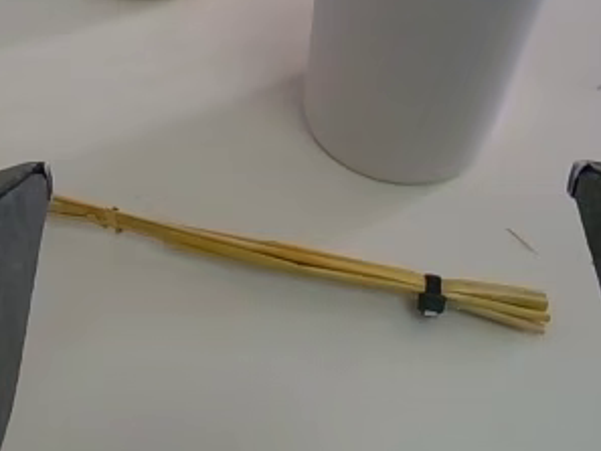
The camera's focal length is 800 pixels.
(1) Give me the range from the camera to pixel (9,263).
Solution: roughly 8.7 centimeters
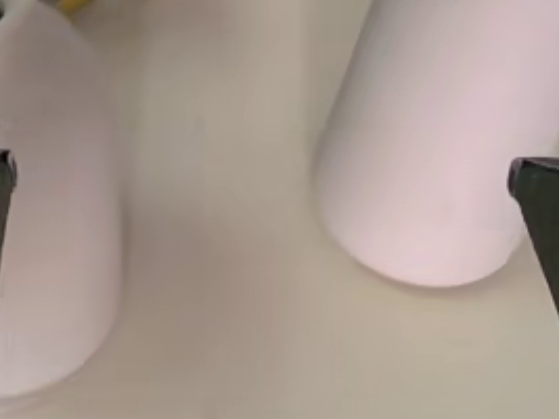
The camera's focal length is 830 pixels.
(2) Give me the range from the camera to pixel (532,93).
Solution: roughly 24.3 centimeters
